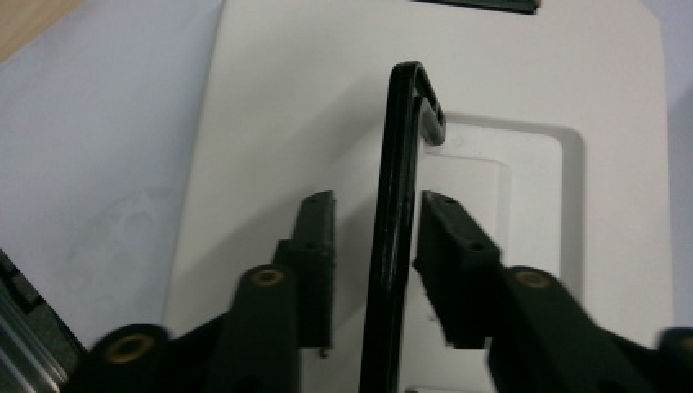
[request] In three-dimensional space, how far apart are the spot at pixel <520, 197> and the spot at pixel <84, 216>?
[reply] 7.0 in
[request] Distance of the lid located at <278, 107> from the lens? Answer 'n/a' if you can't see it.
[reply] 5.1 in
[request] Range to the spot at pixel <244, 59>?
[reply] 5.2 in
[request] is there a handle here
Write 1 for yes and 0 for no.
[reply] 1
